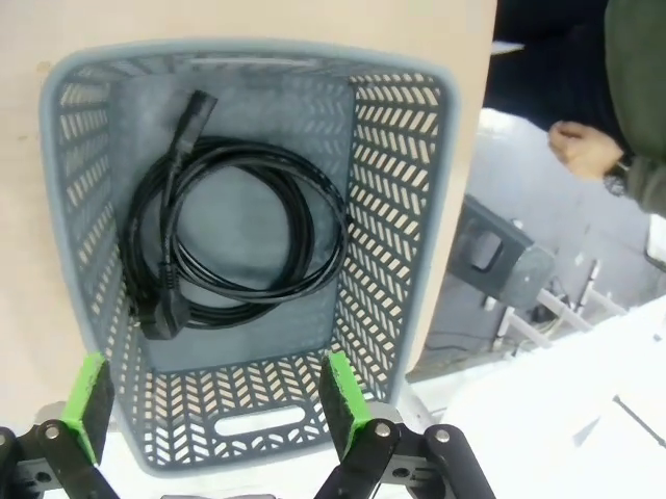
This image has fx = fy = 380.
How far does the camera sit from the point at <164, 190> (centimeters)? About 26 cm from the camera.
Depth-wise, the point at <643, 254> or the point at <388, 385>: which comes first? The point at <388, 385>, I think.
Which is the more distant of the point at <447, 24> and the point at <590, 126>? The point at <590, 126> lies farther out.
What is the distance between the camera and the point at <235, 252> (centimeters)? It's about 33 cm away.
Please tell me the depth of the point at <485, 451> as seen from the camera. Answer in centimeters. 75 cm.
